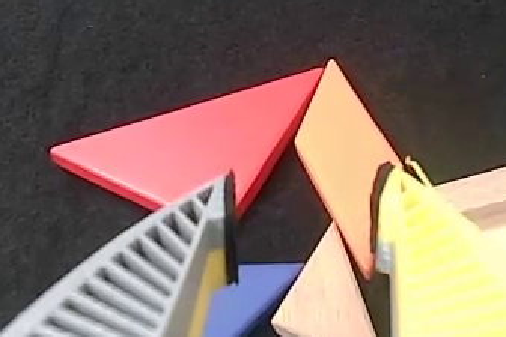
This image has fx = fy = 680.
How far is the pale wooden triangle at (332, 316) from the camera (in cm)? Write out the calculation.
Actual size ≈ 2.3 cm
Edge pixels: (280, 335), (364, 305)
Apparent size = sqrt((364 - 280)^2 + (335 - 305)^2) = 89 px
Distance from the camera = focal length * actual size / apparent size = 680 * 2.3 / 89 = 17.6 cm
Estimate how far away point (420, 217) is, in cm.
11.9
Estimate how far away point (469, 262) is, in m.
0.10
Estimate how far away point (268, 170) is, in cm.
20.7
